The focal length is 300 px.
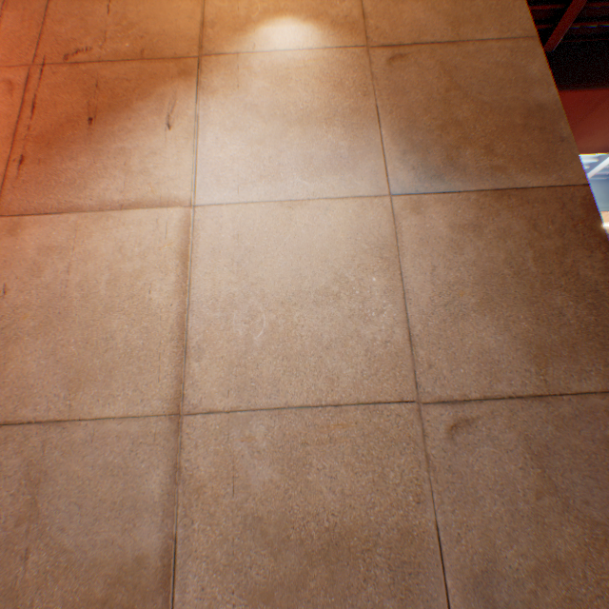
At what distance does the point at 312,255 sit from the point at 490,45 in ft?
8.38

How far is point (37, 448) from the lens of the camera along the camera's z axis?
187 centimetres

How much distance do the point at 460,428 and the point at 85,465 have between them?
2.29 meters

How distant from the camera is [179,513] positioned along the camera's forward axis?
1765 millimetres

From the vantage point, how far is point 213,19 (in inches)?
111

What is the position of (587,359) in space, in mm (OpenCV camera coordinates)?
(1820, 352, 1958)

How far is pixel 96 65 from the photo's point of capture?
2703mm

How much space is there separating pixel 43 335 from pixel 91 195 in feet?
3.59

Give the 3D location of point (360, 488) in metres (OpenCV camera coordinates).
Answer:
(0.33, 1.08, 1.78)

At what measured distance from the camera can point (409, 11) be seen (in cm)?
282

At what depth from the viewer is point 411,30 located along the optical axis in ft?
9.03

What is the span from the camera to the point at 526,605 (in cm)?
162

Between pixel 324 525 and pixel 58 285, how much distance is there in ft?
7.73

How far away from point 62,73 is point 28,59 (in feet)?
1.28

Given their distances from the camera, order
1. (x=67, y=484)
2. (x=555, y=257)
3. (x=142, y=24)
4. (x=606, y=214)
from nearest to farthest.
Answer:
(x=67, y=484) < (x=555, y=257) < (x=142, y=24) < (x=606, y=214)

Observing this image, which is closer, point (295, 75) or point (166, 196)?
point (166, 196)

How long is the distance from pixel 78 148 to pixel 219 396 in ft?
7.58

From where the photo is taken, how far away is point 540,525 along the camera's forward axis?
172 centimetres

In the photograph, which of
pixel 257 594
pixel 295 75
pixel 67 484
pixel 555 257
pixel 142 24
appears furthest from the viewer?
pixel 142 24

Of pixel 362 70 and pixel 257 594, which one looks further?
pixel 362 70

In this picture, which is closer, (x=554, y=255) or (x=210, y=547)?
(x=210, y=547)

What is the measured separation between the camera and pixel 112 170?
2402 mm

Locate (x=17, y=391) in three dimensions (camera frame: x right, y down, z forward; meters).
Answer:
(-1.85, 0.56, 1.96)
